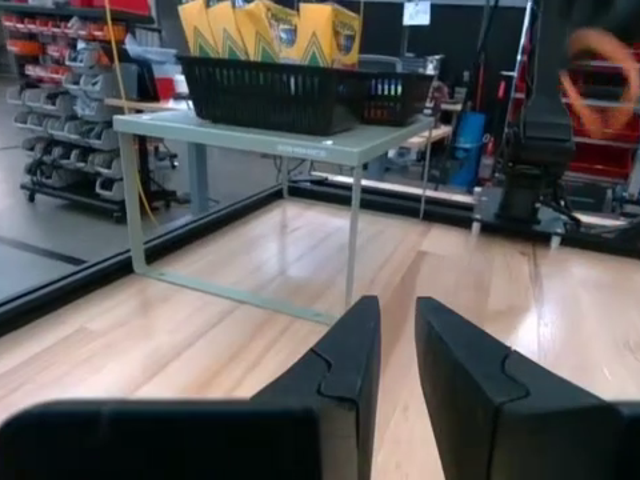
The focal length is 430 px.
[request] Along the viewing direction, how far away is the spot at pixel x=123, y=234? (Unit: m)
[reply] 2.6 metres
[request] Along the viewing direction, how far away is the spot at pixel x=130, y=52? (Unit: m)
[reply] 2.4 metres
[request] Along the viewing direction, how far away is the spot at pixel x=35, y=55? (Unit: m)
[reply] 2.8 metres
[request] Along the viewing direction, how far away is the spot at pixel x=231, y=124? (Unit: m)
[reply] 0.4 metres
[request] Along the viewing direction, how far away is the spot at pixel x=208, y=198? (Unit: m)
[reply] 2.9 metres
